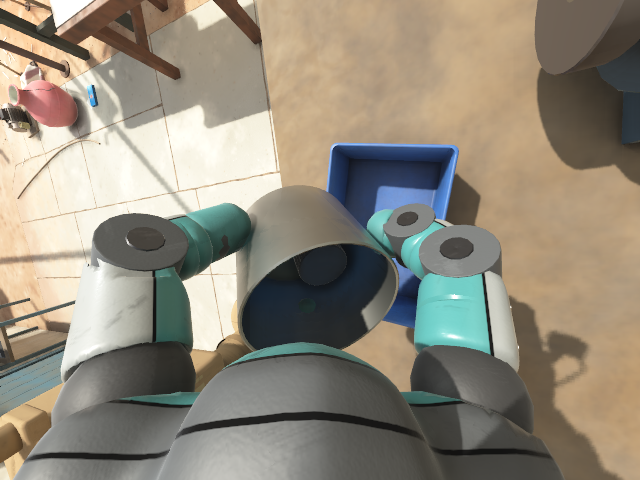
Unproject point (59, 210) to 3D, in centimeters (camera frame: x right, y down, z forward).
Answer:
(-230.4, -26.1, 203.3)

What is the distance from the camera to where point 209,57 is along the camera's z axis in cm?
128.6

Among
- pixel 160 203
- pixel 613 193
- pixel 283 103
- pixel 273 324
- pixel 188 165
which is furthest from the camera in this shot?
pixel 160 203

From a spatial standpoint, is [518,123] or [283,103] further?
[283,103]

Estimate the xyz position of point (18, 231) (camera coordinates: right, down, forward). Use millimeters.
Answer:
(-3078, -87, 2347)

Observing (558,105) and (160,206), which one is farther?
(160,206)

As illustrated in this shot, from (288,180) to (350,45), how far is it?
0.164 meters

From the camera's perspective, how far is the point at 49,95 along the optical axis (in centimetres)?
156.5

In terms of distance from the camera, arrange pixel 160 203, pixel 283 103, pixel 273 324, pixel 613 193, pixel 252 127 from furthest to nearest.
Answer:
pixel 160 203, pixel 252 127, pixel 283 103, pixel 613 193, pixel 273 324

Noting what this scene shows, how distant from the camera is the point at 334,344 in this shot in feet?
0.403

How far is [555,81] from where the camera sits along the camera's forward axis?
0.204 m

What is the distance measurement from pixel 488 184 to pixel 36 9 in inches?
126.03

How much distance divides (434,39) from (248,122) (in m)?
1.240

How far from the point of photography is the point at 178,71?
4.457 feet

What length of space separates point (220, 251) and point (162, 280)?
0.100ft

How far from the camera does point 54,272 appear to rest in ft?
7.315

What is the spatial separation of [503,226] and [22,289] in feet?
13.696

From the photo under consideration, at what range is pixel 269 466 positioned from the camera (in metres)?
0.022

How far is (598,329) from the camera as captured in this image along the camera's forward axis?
0.220 m

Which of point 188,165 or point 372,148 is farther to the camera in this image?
point 188,165

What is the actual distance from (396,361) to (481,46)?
351mm

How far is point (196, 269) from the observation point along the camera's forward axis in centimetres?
8.2

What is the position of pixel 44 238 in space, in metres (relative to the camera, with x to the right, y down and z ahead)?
(-2.630, -0.014, 2.194)
